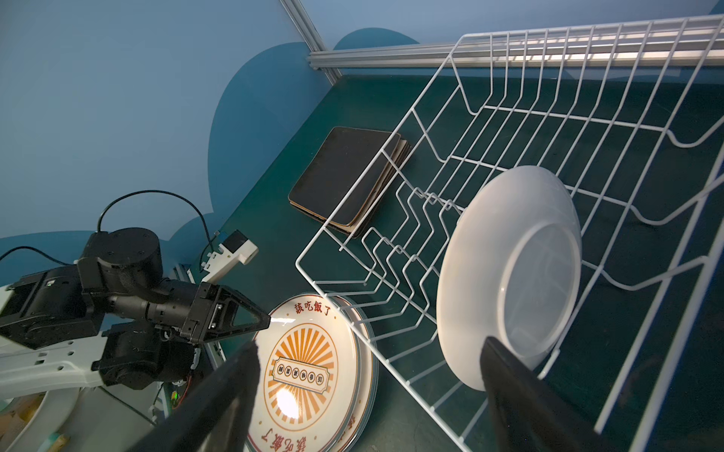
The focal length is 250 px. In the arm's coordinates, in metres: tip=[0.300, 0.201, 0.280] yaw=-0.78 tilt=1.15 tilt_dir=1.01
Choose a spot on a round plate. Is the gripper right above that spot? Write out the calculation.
Round plate: at (511, 264)
Where the gripper would land: (467, 396)
Offset right in the image ≈ 0.070 m
Offset up in the image ≈ 0.072 m
Image right, in the arm's axes = (cos(yaw), sin(yaw)) = (cos(-0.78), sin(-0.78)) = (0.711, -0.703)
Image up, in the arm's axes = (-sin(yaw), cos(yaw)) = (0.703, 0.711)
Move = offset right * image right + offset up * image up = 0.070 * (0.711, -0.703) + 0.072 * (0.703, 0.711) = (0.100, 0.002) m
New position = tip + move = (0.300, 0.201) + (0.100, 0.002) = (0.400, 0.203) m
Length of the move = sqrt(0.100^2 + 0.002^2) = 0.100 m
Lined up (within 0.02 m)? 0.100 >= 0.02, so no
